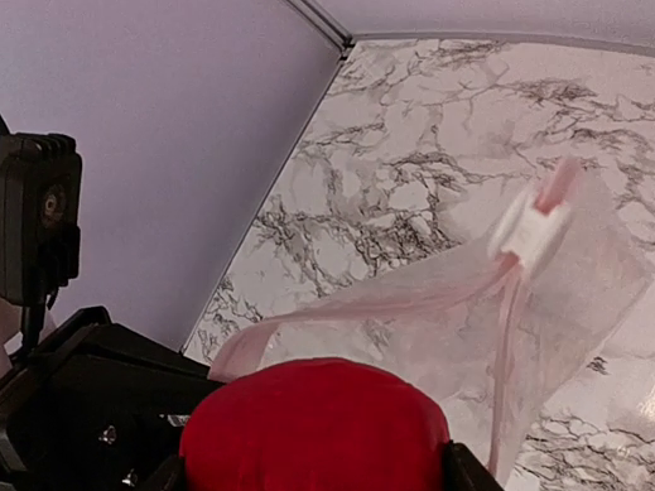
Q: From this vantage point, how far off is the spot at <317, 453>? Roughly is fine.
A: 77 millimetres
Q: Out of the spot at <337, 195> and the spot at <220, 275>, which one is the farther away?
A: the spot at <220, 275>
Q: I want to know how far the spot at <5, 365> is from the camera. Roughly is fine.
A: 124 millimetres
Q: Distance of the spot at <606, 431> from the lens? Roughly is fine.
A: 276 millimetres
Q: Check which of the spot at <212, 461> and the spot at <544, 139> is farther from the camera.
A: the spot at <544, 139>
